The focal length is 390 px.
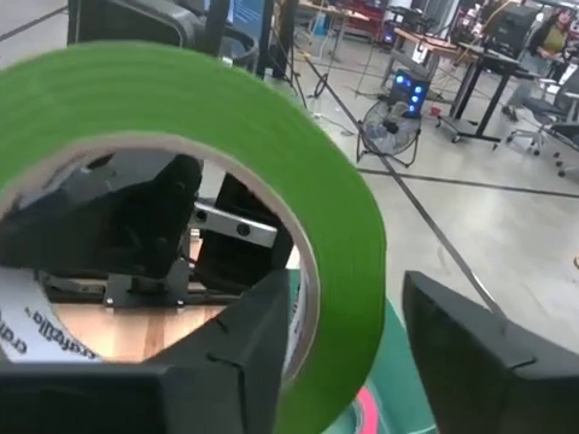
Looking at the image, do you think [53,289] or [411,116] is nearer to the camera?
[53,289]

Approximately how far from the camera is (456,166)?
12.883ft

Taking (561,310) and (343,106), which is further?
(343,106)

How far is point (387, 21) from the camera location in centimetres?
490.5

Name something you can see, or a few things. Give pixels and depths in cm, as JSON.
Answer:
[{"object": "green tape roll", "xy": [165, 98], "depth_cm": 8.9}]

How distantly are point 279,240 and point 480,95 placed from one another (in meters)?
6.243

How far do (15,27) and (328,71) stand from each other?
3.363m

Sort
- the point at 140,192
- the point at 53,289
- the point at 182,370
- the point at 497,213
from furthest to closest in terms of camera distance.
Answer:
the point at 497,213
the point at 53,289
the point at 140,192
the point at 182,370

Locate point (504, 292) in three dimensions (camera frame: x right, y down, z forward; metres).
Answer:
(1.329, 0.465, 2.345)

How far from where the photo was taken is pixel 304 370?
104mm

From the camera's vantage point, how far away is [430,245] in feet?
8.672

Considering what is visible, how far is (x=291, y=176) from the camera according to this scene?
0.307 feet

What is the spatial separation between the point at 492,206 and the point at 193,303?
129.48 inches

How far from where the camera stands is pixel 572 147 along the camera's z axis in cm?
466.0

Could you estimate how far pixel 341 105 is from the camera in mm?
4408

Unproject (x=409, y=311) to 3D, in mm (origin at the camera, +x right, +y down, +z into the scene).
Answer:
(30, 23, 95)

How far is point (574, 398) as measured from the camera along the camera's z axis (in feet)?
0.144

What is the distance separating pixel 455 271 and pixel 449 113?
11.509 ft
